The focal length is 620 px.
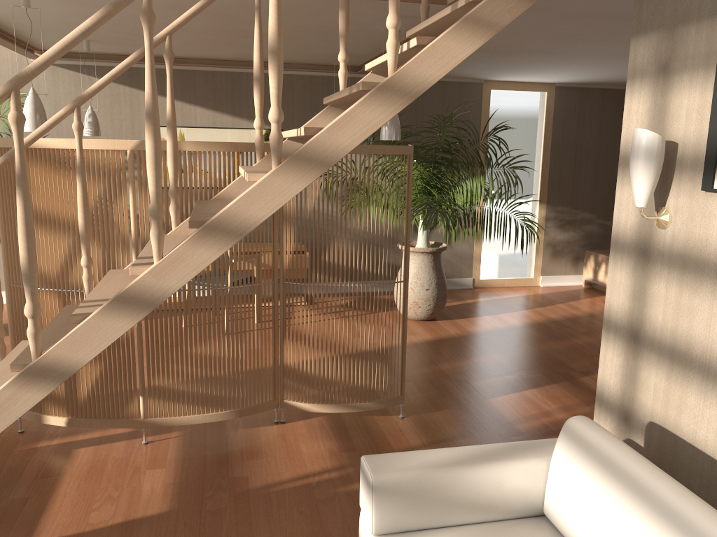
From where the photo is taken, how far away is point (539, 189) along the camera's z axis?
7407mm

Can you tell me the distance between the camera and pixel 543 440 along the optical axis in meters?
2.29

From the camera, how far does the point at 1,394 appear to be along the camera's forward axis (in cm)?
215

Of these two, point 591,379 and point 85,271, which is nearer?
point 85,271

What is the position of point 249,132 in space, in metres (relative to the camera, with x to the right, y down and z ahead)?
(-1.15, -1.43, 6.54)

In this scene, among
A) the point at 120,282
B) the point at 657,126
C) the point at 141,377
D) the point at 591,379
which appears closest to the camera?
the point at 657,126

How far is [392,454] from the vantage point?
2.16 meters

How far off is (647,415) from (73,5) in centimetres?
400

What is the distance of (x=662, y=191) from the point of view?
7.40ft

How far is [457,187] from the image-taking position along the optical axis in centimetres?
567

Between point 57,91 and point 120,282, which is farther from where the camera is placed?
point 57,91

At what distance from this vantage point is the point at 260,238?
3436mm

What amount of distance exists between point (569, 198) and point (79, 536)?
6.46 meters

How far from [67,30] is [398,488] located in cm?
449

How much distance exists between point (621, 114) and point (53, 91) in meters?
6.28

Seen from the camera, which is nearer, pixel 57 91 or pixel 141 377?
pixel 141 377

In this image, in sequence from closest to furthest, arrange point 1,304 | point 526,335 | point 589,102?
point 1,304
point 526,335
point 589,102

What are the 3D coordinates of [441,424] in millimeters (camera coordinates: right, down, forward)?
(499, 938, 3737)

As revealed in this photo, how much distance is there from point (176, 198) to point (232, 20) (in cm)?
187

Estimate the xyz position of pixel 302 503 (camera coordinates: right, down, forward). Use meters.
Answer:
(-0.26, 1.09, 2.87)

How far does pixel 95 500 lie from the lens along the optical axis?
9.41 feet

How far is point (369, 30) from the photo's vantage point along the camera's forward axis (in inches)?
180

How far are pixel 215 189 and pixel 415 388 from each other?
1.98 m
